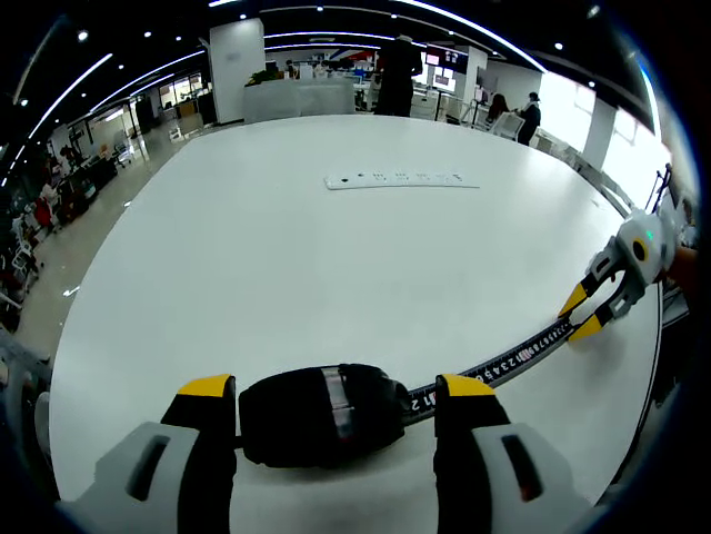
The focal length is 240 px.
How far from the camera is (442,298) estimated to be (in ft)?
0.701

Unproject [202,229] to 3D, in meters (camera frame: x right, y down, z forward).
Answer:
(-0.195, -0.059, 0.273)

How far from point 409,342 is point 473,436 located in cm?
12.6

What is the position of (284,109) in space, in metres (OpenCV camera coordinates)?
(-0.240, -0.634, 0.731)

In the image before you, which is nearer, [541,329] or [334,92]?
[541,329]

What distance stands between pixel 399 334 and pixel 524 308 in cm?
15.5

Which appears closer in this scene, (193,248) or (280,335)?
(280,335)

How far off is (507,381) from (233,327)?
24.4 cm

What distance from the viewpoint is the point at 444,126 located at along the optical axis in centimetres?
79.4

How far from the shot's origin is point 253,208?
30.5 cm

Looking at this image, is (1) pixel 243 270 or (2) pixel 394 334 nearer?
(2) pixel 394 334

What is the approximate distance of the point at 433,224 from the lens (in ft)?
0.961

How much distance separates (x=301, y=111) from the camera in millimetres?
750

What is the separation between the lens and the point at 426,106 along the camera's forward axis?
10.220 ft

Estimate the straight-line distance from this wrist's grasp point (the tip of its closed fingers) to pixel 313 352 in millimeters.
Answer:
67

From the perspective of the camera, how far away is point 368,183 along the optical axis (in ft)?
1.172

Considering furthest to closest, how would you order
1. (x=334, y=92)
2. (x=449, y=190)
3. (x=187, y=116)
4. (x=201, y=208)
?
(x=187, y=116)
(x=334, y=92)
(x=449, y=190)
(x=201, y=208)

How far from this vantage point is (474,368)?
16.0cm

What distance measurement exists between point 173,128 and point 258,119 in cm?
474.0

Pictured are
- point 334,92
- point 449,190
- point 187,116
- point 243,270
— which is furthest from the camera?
point 187,116

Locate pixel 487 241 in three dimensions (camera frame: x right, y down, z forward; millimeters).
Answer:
(190, -42, 276)

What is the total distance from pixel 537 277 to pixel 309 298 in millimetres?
288

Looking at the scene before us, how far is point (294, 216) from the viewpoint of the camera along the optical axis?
29.1cm

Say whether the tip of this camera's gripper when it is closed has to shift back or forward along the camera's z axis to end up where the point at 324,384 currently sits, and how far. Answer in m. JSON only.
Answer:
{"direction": "back", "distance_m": 0.033}

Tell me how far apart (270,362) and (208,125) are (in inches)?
222.12

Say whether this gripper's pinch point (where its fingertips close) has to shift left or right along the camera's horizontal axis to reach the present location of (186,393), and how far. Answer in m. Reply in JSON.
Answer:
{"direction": "left", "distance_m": 0.070}

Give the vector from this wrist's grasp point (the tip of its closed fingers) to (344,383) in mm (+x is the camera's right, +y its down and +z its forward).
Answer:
(-4, -16, -31)
